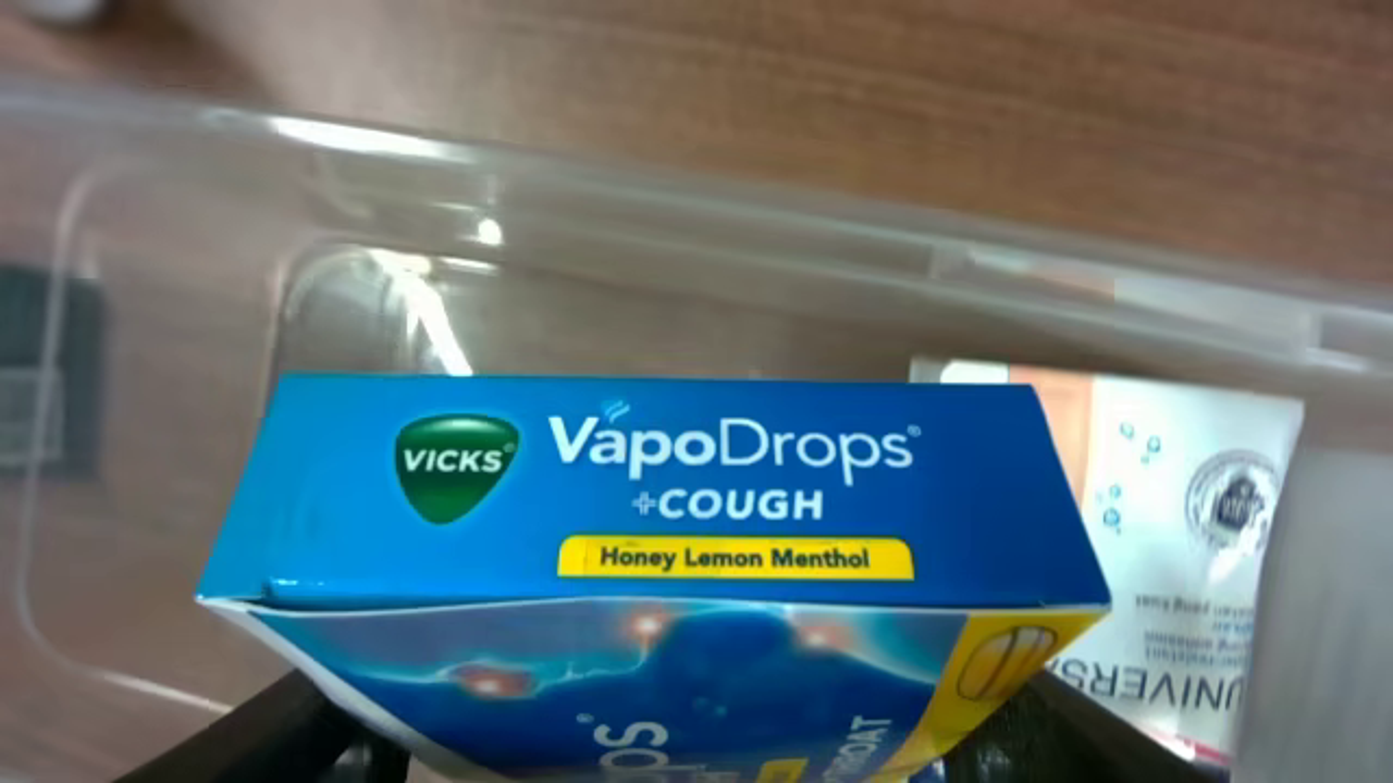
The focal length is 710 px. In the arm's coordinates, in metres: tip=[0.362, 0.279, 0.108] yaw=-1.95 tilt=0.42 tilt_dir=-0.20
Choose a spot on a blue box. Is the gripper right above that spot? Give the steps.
Blue box: pixel (606, 577)
Spot straight below the gripper: (688, 647)
Error right in the picture ≈ -0.003 m
Error up in the picture ≈ 0.021 m
Picture right, in the arm's axes = (cos(yaw), sin(yaw)) = (cos(-1.95), sin(-1.95)) = (-0.370, -0.929)
Picture up, in the arm's axes = (-sin(yaw), cos(yaw)) = (0.929, -0.370)
Move = error right × picture right + error up × picture up = -0.003 × (-0.370, -0.929) + 0.021 × (0.929, -0.370) = (0.021, -0.005) m
Target = tip + move = (0.362, 0.279) + (0.021, -0.005) = (0.383, 0.274) m
Distance to move = √(0.021² + (-0.005)²) = 0.022 m
Lined up (within 0.02 m)? 0.022 ≥ 0.02, so no
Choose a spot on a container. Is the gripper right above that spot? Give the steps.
Container: pixel (244, 246)
Spot straight below the gripper: (688, 647)
Error right in the picture ≈ -0.156 m
Error up in the picture ≈ 0.078 m
Picture right, in the arm's axes = (cos(yaw), sin(yaw)) = (cos(-1.95), sin(-1.95)) = (-0.370, -0.929)
Picture up, in the arm's axes = (-sin(yaw), cos(yaw)) = (0.929, -0.370)
Move = error right × picture right + error up × picture up = -0.156 × (-0.370, -0.929) + 0.078 × (0.929, -0.370) = (0.130, 0.116) m
Target = tip + move = (0.362, 0.279) + (0.130, 0.116) = (0.492, 0.395) m
Distance to move = √(0.130² + 0.116²) = 0.174 m
Lined up (within 0.02 m)? 0.174 ≥ 0.02, so no
